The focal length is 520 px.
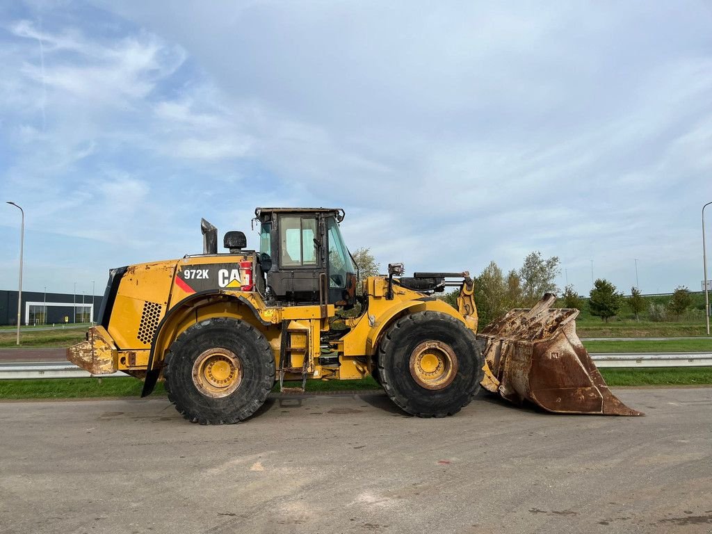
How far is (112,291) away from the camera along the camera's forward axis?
736 cm

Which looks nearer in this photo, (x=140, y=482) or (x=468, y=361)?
(x=140, y=482)

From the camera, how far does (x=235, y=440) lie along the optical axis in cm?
595

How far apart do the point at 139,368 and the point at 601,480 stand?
5.74 metres

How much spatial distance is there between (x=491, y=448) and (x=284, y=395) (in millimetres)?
4344

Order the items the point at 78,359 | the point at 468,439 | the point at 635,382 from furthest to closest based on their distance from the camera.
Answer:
the point at 635,382
the point at 78,359
the point at 468,439

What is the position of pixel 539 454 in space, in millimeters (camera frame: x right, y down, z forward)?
(1843, 1884, 5230)

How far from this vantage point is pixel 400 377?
7078mm

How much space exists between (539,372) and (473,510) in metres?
3.62

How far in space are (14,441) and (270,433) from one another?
9.76 feet

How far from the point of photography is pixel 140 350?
716cm

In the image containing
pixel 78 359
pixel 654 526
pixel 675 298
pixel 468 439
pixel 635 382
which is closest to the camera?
pixel 654 526

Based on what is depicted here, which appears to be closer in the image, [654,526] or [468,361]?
[654,526]

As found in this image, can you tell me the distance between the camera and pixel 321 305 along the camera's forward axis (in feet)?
24.0

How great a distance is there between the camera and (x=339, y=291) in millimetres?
7887

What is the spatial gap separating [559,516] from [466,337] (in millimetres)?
3509

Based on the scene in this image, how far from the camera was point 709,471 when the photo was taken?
15.3 feet

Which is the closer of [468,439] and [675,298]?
[468,439]

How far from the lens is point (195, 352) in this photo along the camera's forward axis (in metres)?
6.86

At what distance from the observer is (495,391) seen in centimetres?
785

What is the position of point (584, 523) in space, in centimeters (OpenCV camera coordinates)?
(159, 179, 363)

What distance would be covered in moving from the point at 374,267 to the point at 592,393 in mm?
16190

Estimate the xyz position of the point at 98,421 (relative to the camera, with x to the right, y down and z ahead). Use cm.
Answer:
(-353, 212, 712)
